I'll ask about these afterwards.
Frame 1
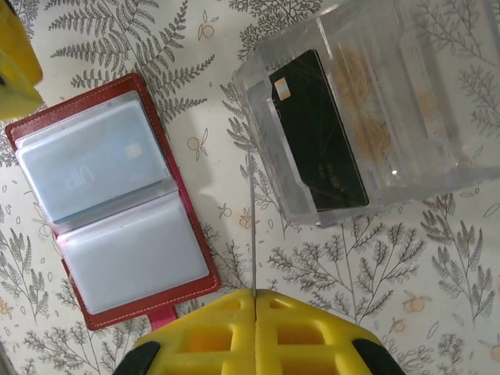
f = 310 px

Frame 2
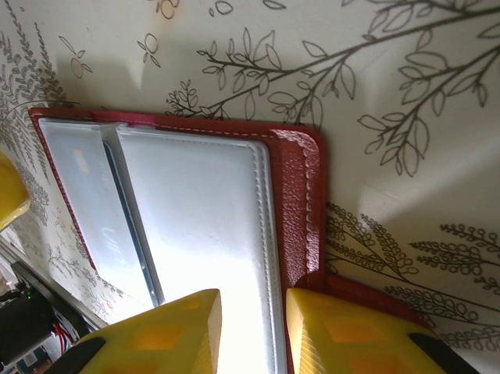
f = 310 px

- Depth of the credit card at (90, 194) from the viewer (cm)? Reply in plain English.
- Approximately 14.2 cm.
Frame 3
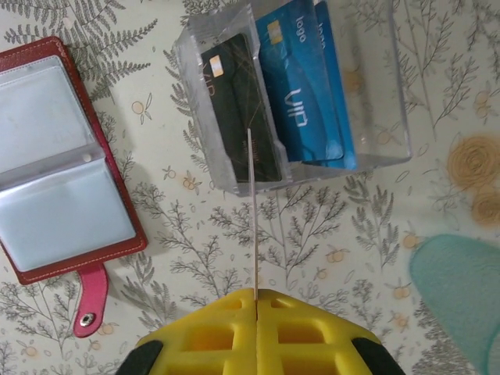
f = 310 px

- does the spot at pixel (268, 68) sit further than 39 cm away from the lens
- No
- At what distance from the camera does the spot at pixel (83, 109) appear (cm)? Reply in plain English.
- 20.6 cm from the camera.
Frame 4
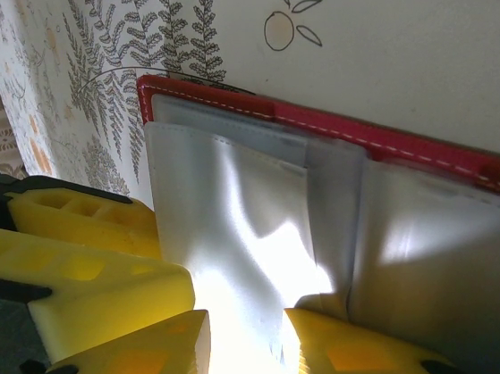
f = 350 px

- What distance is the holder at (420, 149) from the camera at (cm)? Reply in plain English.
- The depth is 5.8 cm.
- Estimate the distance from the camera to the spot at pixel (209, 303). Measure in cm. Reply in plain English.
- 12.2 cm, roughly.
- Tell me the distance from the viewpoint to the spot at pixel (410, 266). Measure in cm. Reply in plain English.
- That's 6.5 cm.
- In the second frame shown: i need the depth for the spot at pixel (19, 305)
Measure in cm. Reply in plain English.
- Its depth is about 35.6 cm.
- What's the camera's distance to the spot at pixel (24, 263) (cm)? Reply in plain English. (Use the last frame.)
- That's 8.5 cm.
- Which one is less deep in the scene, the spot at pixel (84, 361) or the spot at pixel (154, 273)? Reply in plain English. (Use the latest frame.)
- The spot at pixel (84, 361), by the look of it.
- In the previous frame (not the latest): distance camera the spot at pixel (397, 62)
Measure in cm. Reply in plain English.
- It's about 21.3 cm away.
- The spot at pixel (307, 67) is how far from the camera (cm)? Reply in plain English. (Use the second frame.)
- The spot at pixel (307, 67) sits about 6.6 cm away.
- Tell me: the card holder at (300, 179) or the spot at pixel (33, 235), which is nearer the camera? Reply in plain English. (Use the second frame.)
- The closer one is the card holder at (300, 179).
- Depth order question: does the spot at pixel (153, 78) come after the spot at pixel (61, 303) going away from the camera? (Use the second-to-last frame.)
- No
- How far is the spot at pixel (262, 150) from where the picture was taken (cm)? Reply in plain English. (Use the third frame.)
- Somewhere near 18.4 cm.
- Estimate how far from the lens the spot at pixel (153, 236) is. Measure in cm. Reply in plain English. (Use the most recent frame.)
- Somewhere near 11.7 cm.
